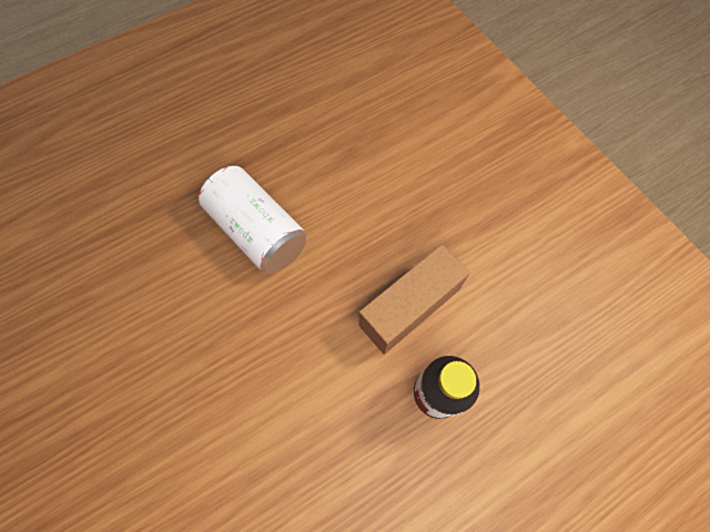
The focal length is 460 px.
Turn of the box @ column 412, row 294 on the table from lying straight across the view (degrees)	40 degrees
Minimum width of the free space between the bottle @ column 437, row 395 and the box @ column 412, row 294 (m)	0.041 meters
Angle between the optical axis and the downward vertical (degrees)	22 degrees
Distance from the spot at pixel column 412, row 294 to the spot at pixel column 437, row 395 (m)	0.106 meters
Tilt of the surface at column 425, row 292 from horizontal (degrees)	0 degrees
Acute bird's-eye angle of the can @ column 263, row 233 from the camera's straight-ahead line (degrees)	43 degrees
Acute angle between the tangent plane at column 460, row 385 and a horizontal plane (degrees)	0 degrees
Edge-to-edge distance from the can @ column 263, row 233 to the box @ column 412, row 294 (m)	0.109 meters
